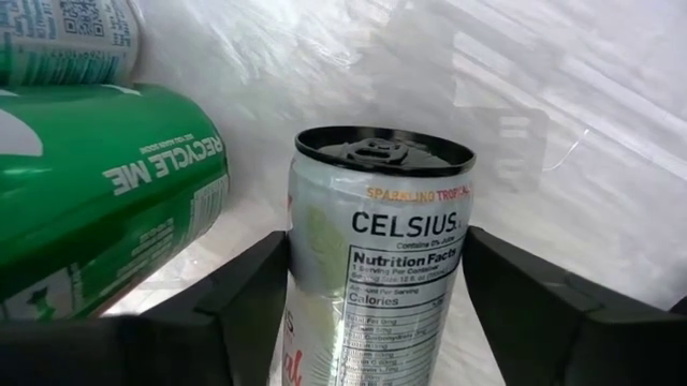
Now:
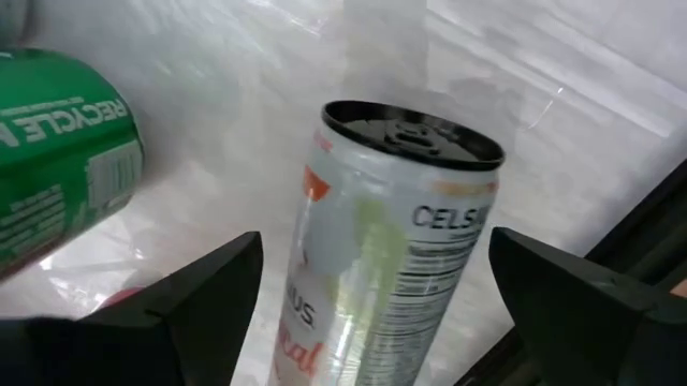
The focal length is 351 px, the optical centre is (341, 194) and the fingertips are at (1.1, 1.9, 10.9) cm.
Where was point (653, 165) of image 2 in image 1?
out of view
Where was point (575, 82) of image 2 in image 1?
[603, 126]
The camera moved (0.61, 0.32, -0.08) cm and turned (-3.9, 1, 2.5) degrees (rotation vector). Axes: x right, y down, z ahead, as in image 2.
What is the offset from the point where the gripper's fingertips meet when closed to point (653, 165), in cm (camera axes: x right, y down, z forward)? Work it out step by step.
Same point in image 1: out of view, so can't triangulate
Depth ≈ 12.8 cm
Right of the camera = (x - centre x) * depth / focal length = (653 - 341) * 12.8 / 351 = 11.4 cm
Down from the camera = (y - centre y) * depth / focal length = (165 - 194) * 12.8 / 351 = -1.1 cm
From the fingertips = (right, down, depth) - fingertips = (11.4, -1.1, 12.8) - (1.1, 1.9, 10.9) = (10.3, -3.0, 1.9) cm
Between the fingers? no
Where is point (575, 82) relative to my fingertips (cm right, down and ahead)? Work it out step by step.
Same point in image 1: (603, 126)
Lens distortion: small
Corrected for the turn = (603, 126) rotated by (3.9, -1, -2.5) degrees = (594, 91)
Shift in x = 594 - 575 = 19 px
Pixels from centre = 594 - 341 = 253 px
Depth = (focal length * move right - pixels from centre * move ahead) / shift = (351 * 0.61 - 253 * (-0.08)) / 19 = (214.11 - (-20.24)) / 19 = 234.35 / 19 = 12.3 cm
Right of the camera = (x - centre x) * depth / focal length = (575 - 341) * 12.3 / 351 = 8.2 cm
Down from the camera = (y - centre y) * depth / focal length = (82 - 194) * 12.3 / 351 = -3.9 cm
From the fingertips = (right, down, depth) - fingertips = (8.2, -3.9, 12.3) - (1.1, 1.9, 10.9) = (7.1, -5.8, 1.4) cm
Between the fingers? no
